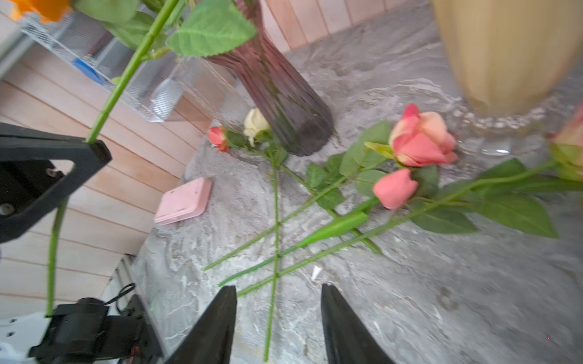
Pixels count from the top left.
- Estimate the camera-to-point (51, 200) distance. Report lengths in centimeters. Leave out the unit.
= 13.4
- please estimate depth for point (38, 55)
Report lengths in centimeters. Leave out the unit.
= 46.4
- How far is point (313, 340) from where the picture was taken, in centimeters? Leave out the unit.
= 24.3
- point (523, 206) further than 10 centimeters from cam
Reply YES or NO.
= YES
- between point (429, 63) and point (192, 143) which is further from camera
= point (192, 143)
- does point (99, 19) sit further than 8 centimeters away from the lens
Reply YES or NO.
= YES
